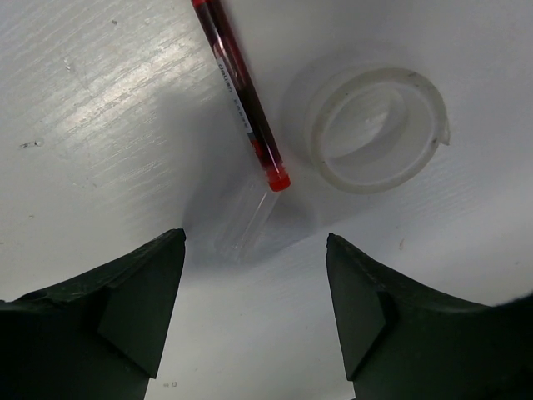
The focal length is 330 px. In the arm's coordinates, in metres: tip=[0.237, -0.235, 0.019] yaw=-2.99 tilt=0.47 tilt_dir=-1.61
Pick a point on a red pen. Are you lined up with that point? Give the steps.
Red pen: at (237, 92)
Going straight down, the gripper lands at: (252, 229)
Offset right in the image ≈ -0.005 m
Offset up in the image ≈ 0.064 m
Image right, in the arm's axes = (cos(yaw), sin(yaw)) = (cos(-2.99), sin(-2.99)) = (-0.989, -0.151)
Image up, in the arm's axes = (-sin(yaw), cos(yaw)) = (0.151, -0.989)
Move = offset right · image right + offset up · image up = -0.005 · (-0.989, -0.151) + 0.064 · (0.151, -0.989) = (0.015, -0.063) m
Target = tip + move = (0.237, -0.235) + (0.015, -0.063) = (0.252, -0.298) m
Length of the move = √(0.015² + (-0.063)²) = 0.065 m
Lined up (within 0.02 m)? 0.065 ≥ 0.02, so no
